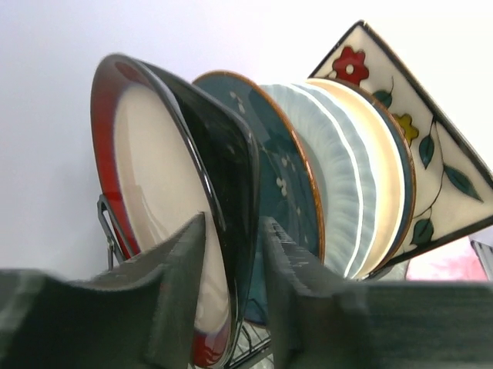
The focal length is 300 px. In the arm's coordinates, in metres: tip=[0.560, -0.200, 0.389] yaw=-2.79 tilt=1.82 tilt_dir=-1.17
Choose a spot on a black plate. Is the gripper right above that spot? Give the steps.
Black plate: pixel (235, 169)
Spot straight below the gripper: (233, 222)
Gap right in the image ≈ -0.004 m
Gap up in the image ≈ -0.001 m
Image right, in the arm's axes = (cos(yaw), sin(yaw)) = (cos(-2.79), sin(-2.79)) = (-0.939, -0.344)
Image up, in the arm's axes = (-sin(yaw), cos(yaw)) = (0.344, -0.939)
Move = gap right · image right + gap up · image up = -0.004 · (-0.939, -0.344) + (-0.001) · (0.344, -0.939) = (0.003, 0.002) m
Target = tip + move = (0.560, -0.200) + (0.003, 0.002) = (0.563, -0.198) m
Length of the move = √(0.003² + 0.002²) = 0.004 m
Lined up (within 0.02 m)? 0.004 < 0.02, so yes
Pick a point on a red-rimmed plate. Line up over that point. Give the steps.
Red-rimmed plate: pixel (150, 177)
Spot straight below the gripper: (233, 222)
Gap right in the image ≈ -0.064 m
Gap up in the image ≈ 0.085 m
Image right, in the arm's axes = (cos(yaw), sin(yaw)) = (cos(-2.79), sin(-2.79)) = (-0.939, -0.344)
Image up, in the arm's axes = (-sin(yaw), cos(yaw)) = (0.344, -0.939)
Move = gap right · image right + gap up · image up = -0.064 · (-0.939, -0.344) + 0.085 · (0.344, -0.939) = (0.089, -0.058) m
Target = tip + move = (0.560, -0.200) + (0.089, -0.058) = (0.649, -0.258) m
Length of the move = √(0.089² + (-0.058)²) = 0.106 m
Lined up already (within 0.02 m)? 0.106 ≥ 0.02, so no
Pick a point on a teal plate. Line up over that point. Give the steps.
Teal plate: pixel (281, 184)
Spot straight below the gripper: (233, 222)
Gap right in the image ≈ 0.033 m
Gap up in the image ≈ 0.059 m
Image right, in the arm's axes = (cos(yaw), sin(yaw)) = (cos(-2.79), sin(-2.79)) = (-0.939, -0.344)
Image up, in the arm's axes = (-sin(yaw), cos(yaw)) = (0.344, -0.939)
Move = gap right · image right + gap up · image up = 0.033 · (-0.939, -0.344) + 0.059 · (0.344, -0.939) = (-0.011, -0.067) m
Target = tip + move = (0.560, -0.200) + (-0.011, -0.067) = (0.549, -0.267) m
Length of the move = √((-0.011)² + (-0.067)²) = 0.068 m
Lined up already (within 0.02 m)? 0.068 ≥ 0.02, so no
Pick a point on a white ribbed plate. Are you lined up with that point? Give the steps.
White ribbed plate: pixel (343, 177)
Spot straight below the gripper: (233, 222)
Gap right in the image ≈ 0.076 m
Gap up in the image ≈ 0.067 m
Image right, in the arm's axes = (cos(yaw), sin(yaw)) = (cos(-2.79), sin(-2.79)) = (-0.939, -0.344)
Image up, in the arm's axes = (-sin(yaw), cos(yaw)) = (0.344, -0.939)
Move = gap right · image right + gap up · image up = 0.076 · (-0.939, -0.344) + 0.067 · (0.344, -0.939) = (-0.048, -0.089) m
Target = tip + move = (0.560, -0.200) + (-0.048, -0.089) = (0.512, -0.289) m
Length of the move = √((-0.048)² + (-0.089)²) = 0.101 m
Lined up (within 0.02 m)? 0.101 ≥ 0.02, so no
